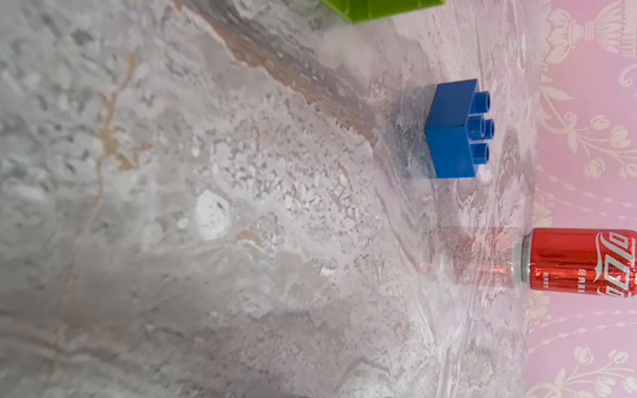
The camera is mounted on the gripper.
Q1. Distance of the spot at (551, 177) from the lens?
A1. 64.5 cm.

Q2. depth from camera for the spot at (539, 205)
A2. Around 65.1 cm.

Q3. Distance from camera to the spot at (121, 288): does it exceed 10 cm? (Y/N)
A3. N

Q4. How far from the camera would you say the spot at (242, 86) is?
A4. Somewhere near 11.4 cm.

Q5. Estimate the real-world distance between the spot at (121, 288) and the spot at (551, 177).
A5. Around 66.4 cm.

